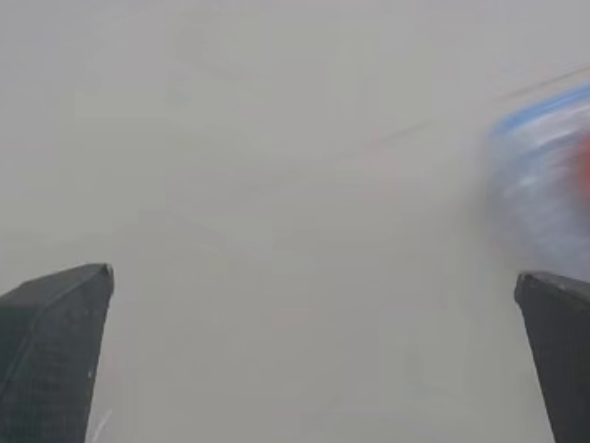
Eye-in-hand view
### Quick one: depth of point (55,381)? Report lengths in metres.
0.075

### how far point (47,331) from point (64,412)
Report lengths in metres.
0.011

### Is point (64,412) less than 0.1 m out from the lens? (Y/N)
Y

### Checking: how far is point (47,331) from my camera right now? Report lengths in metres.
0.073

